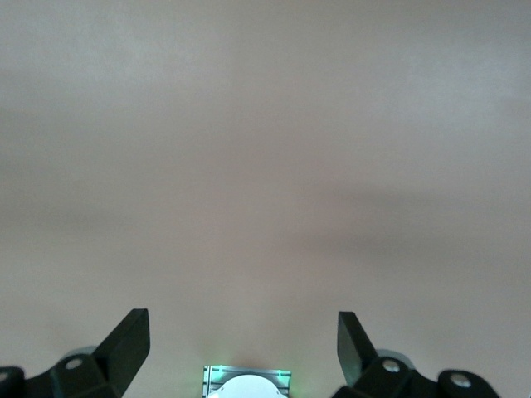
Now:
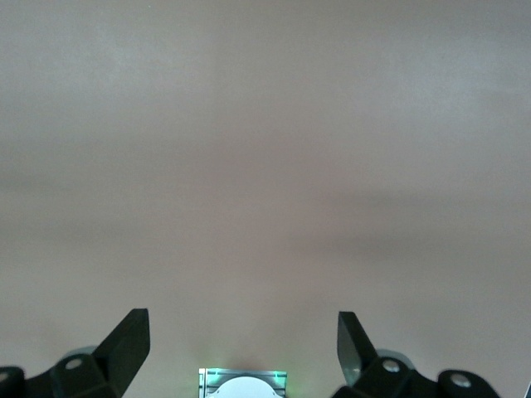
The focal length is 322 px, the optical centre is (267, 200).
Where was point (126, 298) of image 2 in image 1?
[134, 293]
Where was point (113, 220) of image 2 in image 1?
[123, 215]
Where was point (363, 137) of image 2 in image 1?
[380, 140]
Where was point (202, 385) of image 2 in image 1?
[206, 381]
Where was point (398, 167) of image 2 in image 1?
[413, 171]
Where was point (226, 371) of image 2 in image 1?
[231, 368]
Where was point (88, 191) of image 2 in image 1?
[99, 184]
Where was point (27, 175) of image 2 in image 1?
[39, 166]
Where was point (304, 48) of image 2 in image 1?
[325, 48]
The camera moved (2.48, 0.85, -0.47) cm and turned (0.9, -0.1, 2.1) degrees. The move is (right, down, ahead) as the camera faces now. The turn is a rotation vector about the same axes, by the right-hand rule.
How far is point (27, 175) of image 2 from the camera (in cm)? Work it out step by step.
In image 1: (39, 166)
Lens distortion: small
With the camera's turn undone = (39, 166) rotated by (-0.9, 0.1, -2.1) degrees = (39, 179)
Disparity in x = 39 - 27 = 12 px
Pixels from centre = 39 - 267 = -228 px
Depth = (focal length × move right - pixels from centre × move ahead) / disparity = (322 × 2.48 - (-228) × (-0.47)) / 12 = (798.56 - 107.16) / 12 = 691.4 / 12 = 57.6 cm
